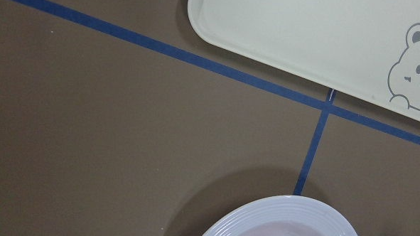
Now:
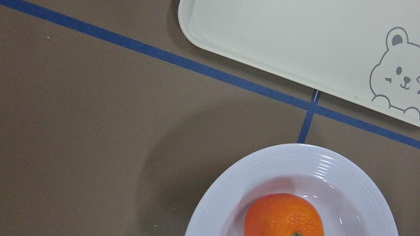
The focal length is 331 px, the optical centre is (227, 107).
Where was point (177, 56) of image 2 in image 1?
[186, 52]
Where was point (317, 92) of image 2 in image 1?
[332, 90]
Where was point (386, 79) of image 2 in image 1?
[406, 78]
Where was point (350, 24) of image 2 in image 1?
[368, 20]
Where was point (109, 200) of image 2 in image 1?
[114, 202]
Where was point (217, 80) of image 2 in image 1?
[228, 78]
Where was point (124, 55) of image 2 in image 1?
[130, 51]
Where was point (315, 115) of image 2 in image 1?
[329, 115]
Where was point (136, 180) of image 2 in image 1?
[142, 181]
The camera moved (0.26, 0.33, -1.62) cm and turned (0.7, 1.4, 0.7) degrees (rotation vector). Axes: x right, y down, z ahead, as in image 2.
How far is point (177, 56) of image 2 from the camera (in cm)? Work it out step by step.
Match in image 1: (186, 52)
Lens distortion: small
With the camera's turn undone = (186, 52) rotated by (-0.7, -1.4, -0.7) degrees = (177, 57)
Shift in y = 57 − 56 = 1 px, too small to triangulate
Depth by eye ≈ 34.0 cm
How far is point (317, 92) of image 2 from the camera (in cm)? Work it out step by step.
Match in image 1: (332, 90)
Lens distortion: small
With the camera's turn undone = (332, 90) rotated by (-0.7, -1.4, -0.7) degrees = (323, 93)
Shift in x = 323 − 317 = 6 px, too small to triangulate
Depth by eye ≈ 39.4 cm
